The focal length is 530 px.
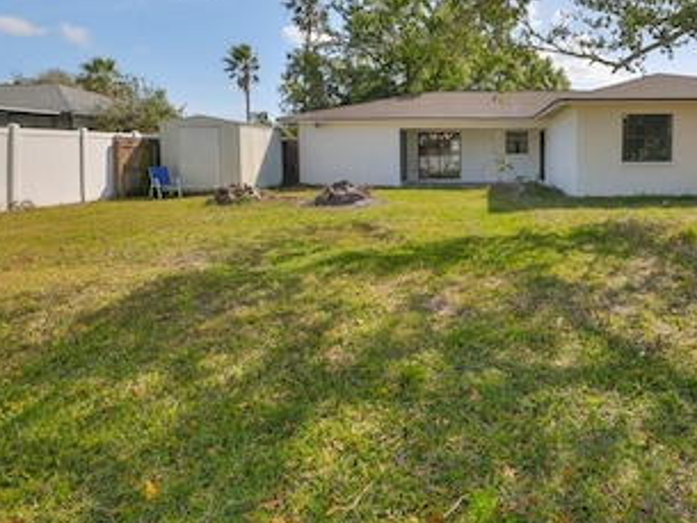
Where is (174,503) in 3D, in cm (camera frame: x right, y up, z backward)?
(-67, -98, -264)

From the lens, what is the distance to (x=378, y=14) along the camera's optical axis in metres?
7.50

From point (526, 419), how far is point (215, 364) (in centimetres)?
212

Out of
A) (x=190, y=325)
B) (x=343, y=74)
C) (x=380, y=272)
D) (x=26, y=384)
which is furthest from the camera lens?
(x=343, y=74)

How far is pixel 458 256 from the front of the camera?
653 centimetres

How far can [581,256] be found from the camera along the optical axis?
19.9 feet

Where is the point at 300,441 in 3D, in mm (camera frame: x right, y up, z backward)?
(-184, -869, -2954)

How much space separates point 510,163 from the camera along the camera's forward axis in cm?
1641

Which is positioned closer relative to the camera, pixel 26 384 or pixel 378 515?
pixel 378 515

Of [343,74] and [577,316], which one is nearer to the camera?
[577,316]

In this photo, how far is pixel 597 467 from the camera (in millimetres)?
2440

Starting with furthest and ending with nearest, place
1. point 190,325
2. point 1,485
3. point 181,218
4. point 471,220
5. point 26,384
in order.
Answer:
1. point 181,218
2. point 471,220
3. point 190,325
4. point 26,384
5. point 1,485

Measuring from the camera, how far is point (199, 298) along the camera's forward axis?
550 centimetres

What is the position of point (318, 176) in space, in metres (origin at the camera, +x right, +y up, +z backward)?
(-0.78, 2.91, -17.68)

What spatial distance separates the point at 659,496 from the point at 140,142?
16564 millimetres

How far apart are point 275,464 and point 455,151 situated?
50.7 feet

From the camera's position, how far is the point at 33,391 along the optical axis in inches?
150

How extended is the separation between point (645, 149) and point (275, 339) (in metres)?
10.1

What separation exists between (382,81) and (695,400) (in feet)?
81.9

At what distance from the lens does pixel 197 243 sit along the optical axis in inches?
324

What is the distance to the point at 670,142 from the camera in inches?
412

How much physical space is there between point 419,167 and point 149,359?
1452 cm

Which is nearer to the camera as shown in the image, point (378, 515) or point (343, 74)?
point (378, 515)
